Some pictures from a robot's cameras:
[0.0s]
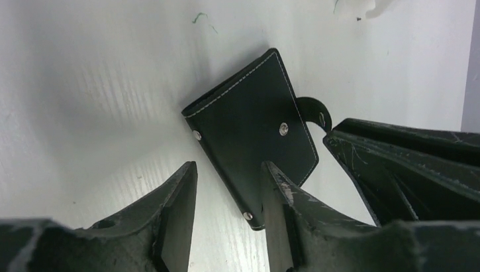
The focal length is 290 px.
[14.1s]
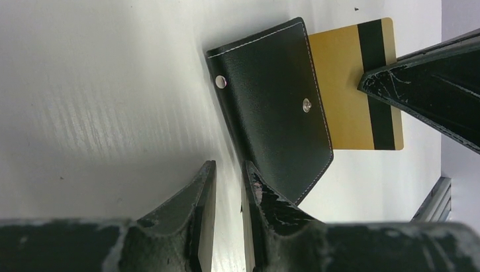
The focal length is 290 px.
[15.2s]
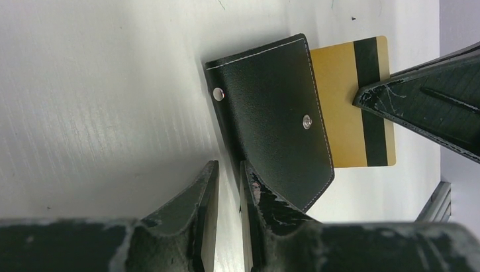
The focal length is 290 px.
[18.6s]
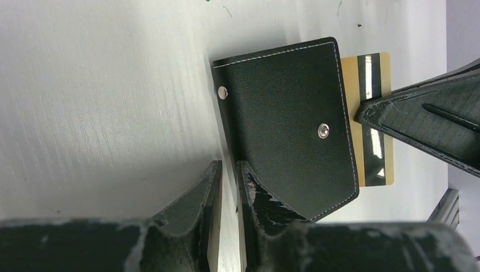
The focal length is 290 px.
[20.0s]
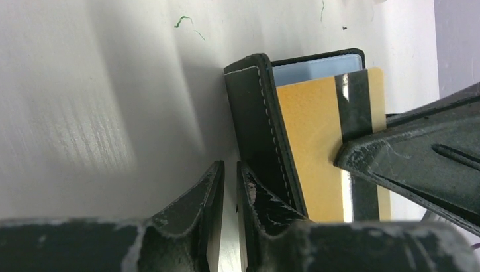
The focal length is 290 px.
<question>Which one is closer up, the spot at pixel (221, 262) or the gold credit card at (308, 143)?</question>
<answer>gold credit card at (308, 143)</answer>
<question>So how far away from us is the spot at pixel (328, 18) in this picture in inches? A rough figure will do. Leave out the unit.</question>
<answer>9</answer>
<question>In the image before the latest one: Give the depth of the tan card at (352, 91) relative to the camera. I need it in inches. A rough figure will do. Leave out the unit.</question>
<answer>7</answer>
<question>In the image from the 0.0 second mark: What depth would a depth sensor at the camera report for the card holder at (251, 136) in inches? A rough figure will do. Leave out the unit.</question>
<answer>7</answer>
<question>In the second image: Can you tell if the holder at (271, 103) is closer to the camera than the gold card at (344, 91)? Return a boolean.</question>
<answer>true</answer>
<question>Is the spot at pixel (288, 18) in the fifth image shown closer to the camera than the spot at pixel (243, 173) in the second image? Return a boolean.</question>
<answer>false</answer>
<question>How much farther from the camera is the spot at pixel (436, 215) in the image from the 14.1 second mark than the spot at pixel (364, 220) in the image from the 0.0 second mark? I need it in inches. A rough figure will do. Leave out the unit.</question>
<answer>8</answer>
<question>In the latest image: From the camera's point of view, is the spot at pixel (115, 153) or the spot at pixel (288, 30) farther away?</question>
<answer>spot at pixel (288, 30)</answer>
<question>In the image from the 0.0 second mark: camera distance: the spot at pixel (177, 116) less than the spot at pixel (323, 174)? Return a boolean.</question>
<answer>true</answer>
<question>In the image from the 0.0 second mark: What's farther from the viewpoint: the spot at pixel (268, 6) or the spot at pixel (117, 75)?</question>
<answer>spot at pixel (268, 6)</answer>
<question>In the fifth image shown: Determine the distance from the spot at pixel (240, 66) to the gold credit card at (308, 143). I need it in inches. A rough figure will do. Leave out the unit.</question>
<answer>2</answer>
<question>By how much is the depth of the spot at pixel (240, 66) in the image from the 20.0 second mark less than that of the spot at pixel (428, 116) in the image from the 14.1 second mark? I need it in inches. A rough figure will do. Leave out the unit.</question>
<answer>1</answer>
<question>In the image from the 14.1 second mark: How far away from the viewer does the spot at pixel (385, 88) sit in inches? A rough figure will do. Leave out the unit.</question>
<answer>7</answer>
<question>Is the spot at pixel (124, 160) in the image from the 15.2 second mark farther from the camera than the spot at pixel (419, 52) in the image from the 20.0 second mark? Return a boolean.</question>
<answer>false</answer>
